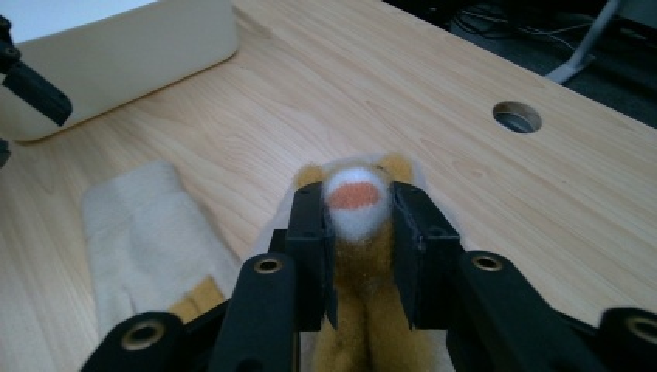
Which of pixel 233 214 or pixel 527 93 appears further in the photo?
pixel 527 93

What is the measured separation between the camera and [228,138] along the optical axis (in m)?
0.33

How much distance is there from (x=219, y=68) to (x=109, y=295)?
275mm

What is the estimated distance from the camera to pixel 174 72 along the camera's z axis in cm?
37.4

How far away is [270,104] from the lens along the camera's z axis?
1.196 feet

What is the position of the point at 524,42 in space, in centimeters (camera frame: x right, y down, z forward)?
(103.5, -75.4, 176.1)

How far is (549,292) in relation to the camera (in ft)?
0.81

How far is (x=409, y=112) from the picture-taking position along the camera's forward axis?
1.176 feet

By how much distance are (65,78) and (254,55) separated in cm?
19.9

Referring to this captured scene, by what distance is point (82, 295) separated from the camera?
24.2cm

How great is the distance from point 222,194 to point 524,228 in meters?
0.26

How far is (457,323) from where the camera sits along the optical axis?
0.239 ft

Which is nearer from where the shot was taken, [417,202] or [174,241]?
[417,202]

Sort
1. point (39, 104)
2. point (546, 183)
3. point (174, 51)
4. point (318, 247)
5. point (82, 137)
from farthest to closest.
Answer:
point (174, 51) → point (82, 137) → point (546, 183) → point (39, 104) → point (318, 247)

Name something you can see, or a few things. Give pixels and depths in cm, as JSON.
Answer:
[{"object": "glove", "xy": [154, 242], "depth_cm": 24.8}]

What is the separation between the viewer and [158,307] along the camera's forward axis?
0.744ft

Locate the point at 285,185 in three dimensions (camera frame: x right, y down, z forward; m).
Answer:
(-0.037, 0.000, 0.301)

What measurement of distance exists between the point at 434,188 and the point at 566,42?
196.9 cm
